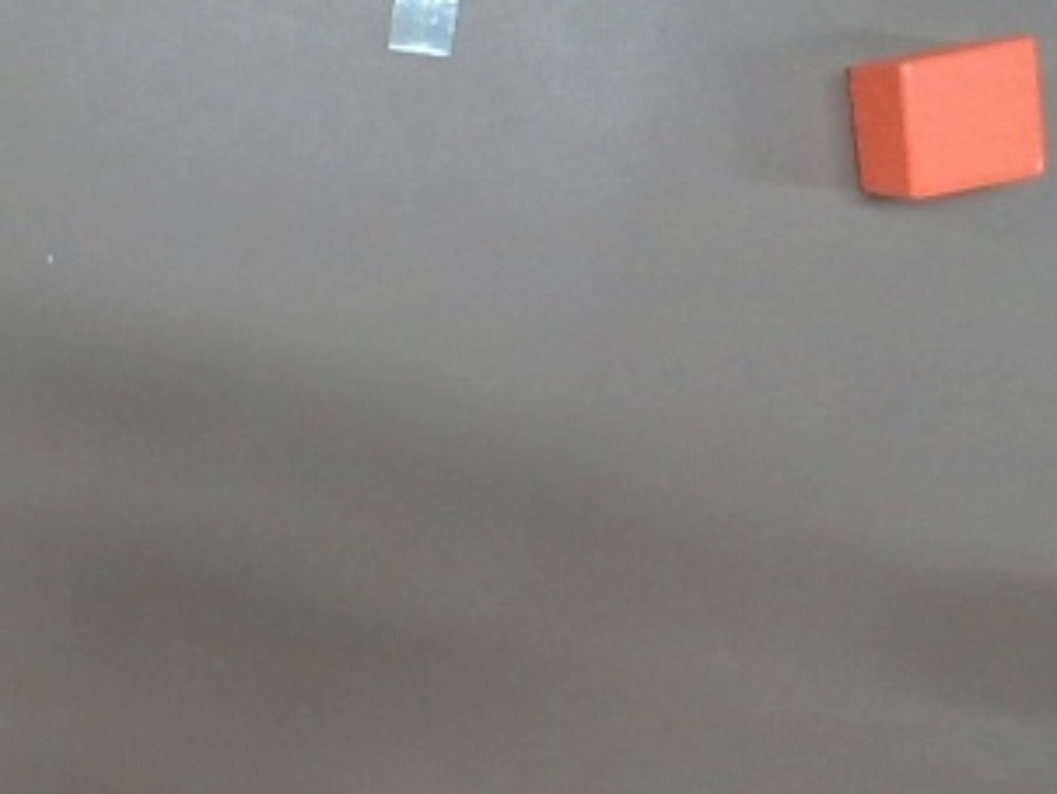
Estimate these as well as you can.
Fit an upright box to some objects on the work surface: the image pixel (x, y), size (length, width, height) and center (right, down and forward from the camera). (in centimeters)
orange cube: [967, 117], [5.7, 5.0, 5.0], [14.8, -10.3, 53.4] cm

